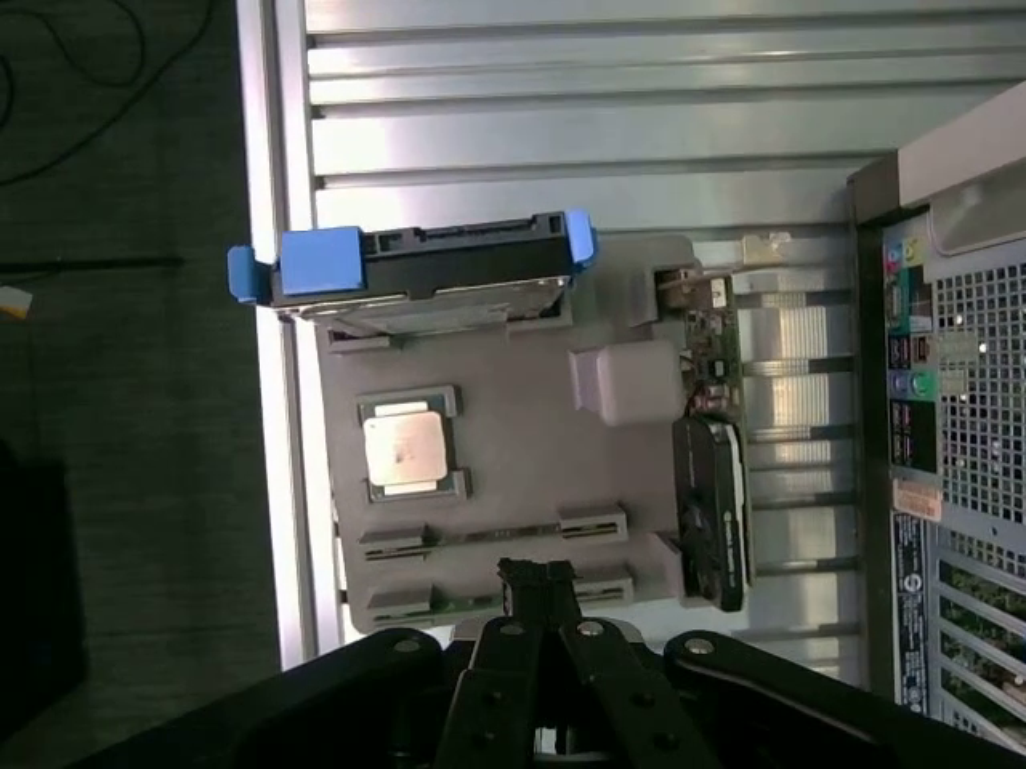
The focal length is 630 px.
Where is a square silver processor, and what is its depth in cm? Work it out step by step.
Pixel: (407, 447)
Edge pixels: (406, 392), (418, 495)
Apparent size = √((418 - 406)² + (495 - 392)²) = 104 px
Real size ≈ 5.7 cm
Depth = focal length × real size / apparent size = 630 × 5.7 / 104 = 34.5 cm
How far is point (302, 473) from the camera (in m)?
0.37
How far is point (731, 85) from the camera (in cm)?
36.5
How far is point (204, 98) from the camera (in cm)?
119.1
